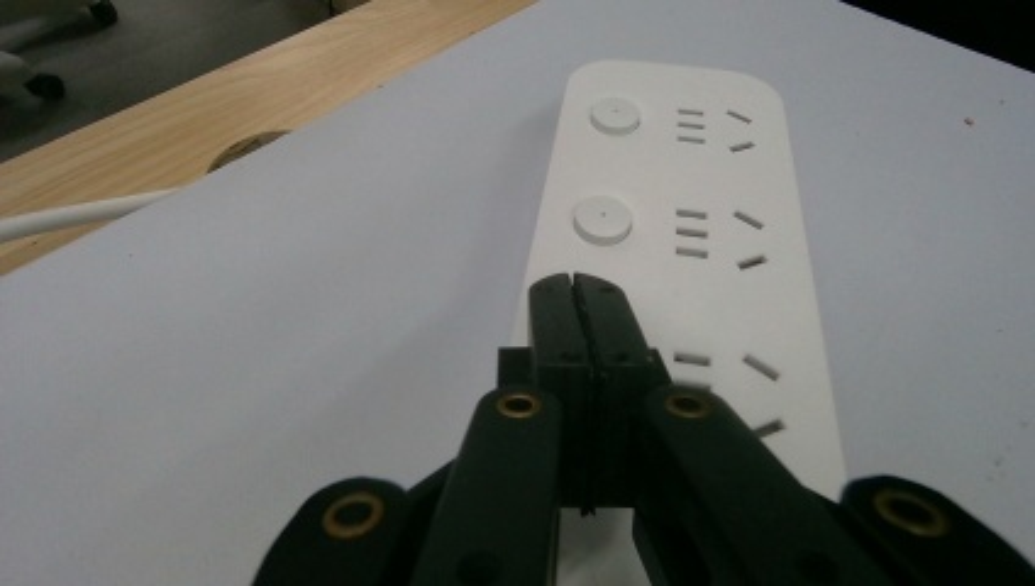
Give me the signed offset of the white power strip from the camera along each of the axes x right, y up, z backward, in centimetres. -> (3.8, 2.0, -13.4)
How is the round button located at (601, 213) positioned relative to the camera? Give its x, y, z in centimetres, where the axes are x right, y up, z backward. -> (2.1, 2.0, -13.2)
